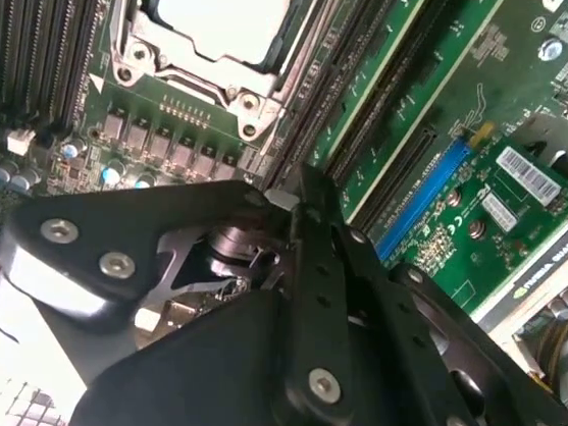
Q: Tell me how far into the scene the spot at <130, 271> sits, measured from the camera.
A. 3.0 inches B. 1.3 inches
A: A
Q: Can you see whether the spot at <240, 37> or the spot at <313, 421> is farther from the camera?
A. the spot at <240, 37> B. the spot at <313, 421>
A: A
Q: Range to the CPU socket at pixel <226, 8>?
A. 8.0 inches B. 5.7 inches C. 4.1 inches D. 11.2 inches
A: B
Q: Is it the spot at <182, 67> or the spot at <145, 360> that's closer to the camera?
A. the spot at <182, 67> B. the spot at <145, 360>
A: B
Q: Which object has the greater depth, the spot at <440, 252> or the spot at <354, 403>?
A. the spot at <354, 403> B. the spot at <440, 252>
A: B
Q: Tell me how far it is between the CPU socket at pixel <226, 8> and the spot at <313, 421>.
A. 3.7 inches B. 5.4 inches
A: B
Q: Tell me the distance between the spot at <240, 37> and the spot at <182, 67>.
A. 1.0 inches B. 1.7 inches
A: A
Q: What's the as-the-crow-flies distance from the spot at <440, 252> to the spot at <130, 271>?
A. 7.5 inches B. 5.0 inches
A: B
